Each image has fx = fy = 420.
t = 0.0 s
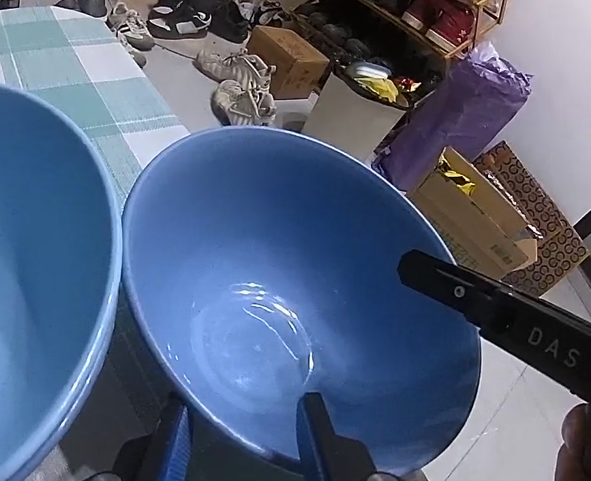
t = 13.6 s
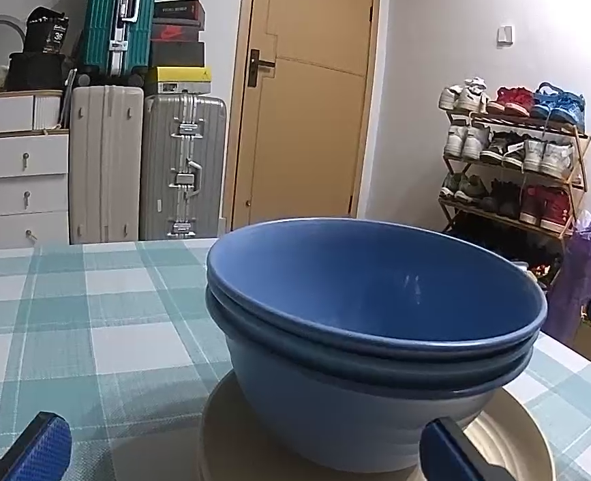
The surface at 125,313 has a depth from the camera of 44.0 cm.
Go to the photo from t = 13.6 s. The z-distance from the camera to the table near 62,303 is 43.5 cm.
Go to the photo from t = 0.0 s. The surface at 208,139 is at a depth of 20.9 cm.
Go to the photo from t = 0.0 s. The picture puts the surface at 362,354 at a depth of 23.2 cm.
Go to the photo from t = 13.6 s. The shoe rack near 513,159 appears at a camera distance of 185.8 cm.
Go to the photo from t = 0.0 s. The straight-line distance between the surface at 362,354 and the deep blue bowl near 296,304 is 5.0 cm.
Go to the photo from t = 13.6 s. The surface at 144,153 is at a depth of 191.8 cm.
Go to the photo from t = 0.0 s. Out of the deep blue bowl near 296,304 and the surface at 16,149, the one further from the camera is the deep blue bowl near 296,304.
